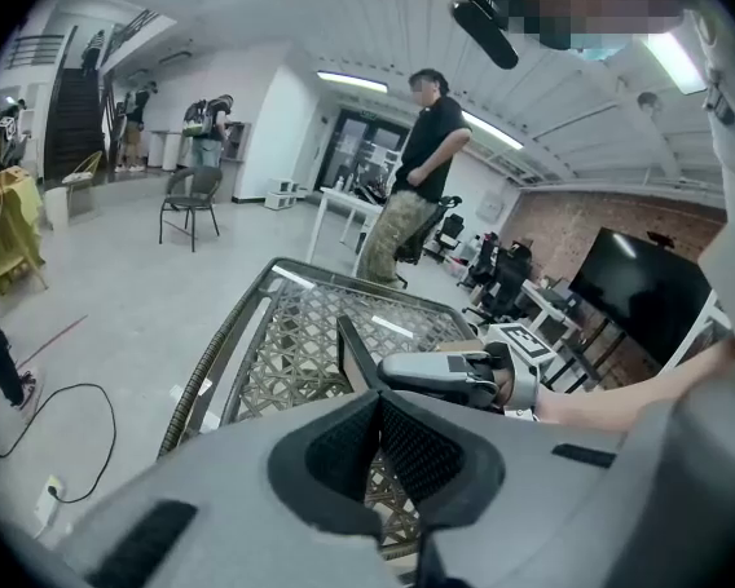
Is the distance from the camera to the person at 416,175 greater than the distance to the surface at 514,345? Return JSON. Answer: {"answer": true}
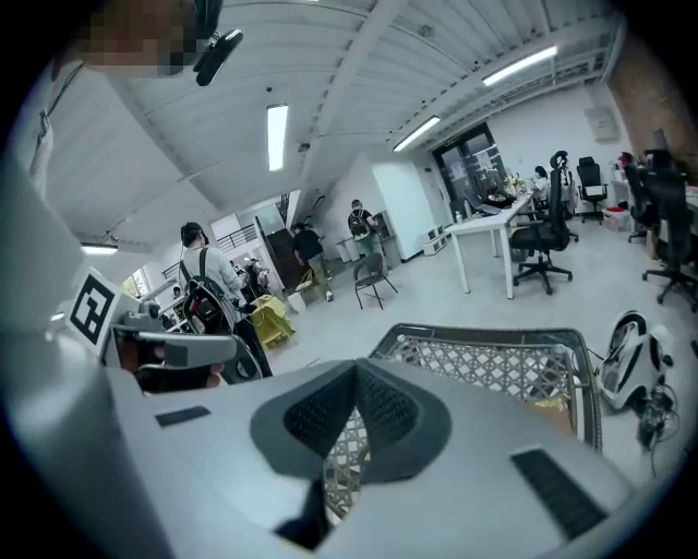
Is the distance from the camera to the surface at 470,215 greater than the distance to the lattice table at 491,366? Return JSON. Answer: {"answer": true}
